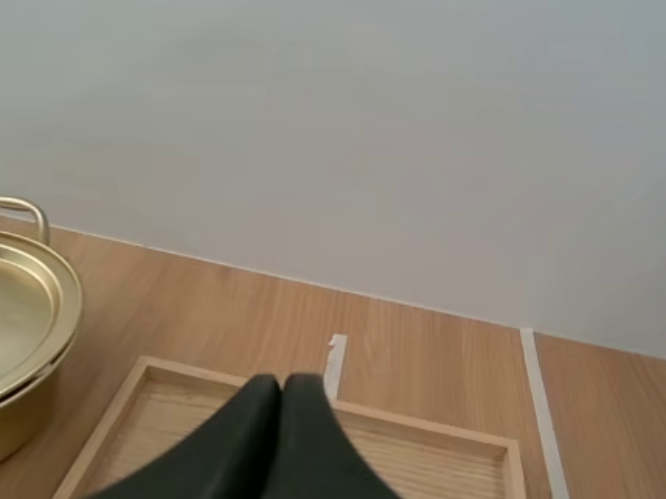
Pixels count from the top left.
- depth reading for the spot at pixel 663,246: 0.479 m.
- which farther the spot at pixel 398,294 or the wooden tray @ 450,467: The spot at pixel 398,294.
- camera distance the spot at pixel 120,212 minus the spot at pixel 19,457: 0.174 m.
- Euclidean distance the wooden tray @ 450,467 to the spot at pixel 19,457: 0.265 m.
- camera depth of the spot at pixel 323,369: 0.462 m.
- the spot at pixel 69,488 depth (from camera): 0.326 m.
- measured depth of the spot at pixel 171,356: 0.447 m.
